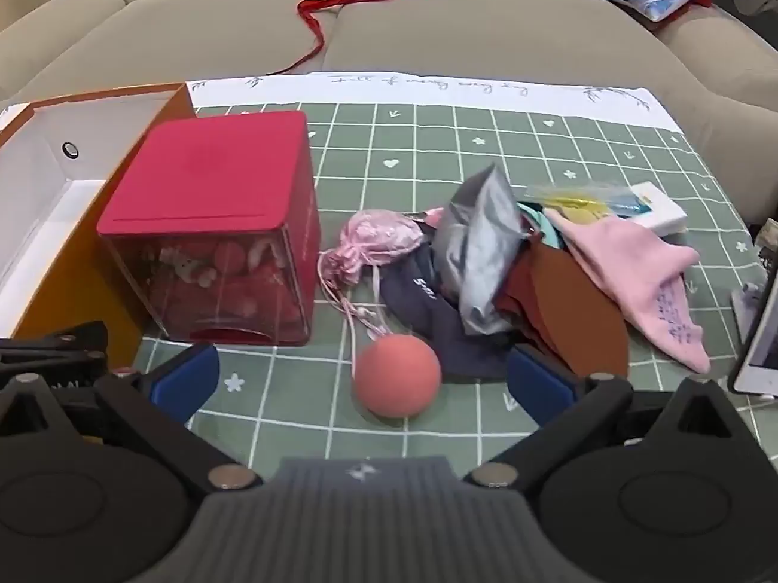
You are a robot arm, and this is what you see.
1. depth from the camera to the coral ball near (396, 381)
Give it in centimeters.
24.0 cm.
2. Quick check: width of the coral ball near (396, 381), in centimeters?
5.0 cm.
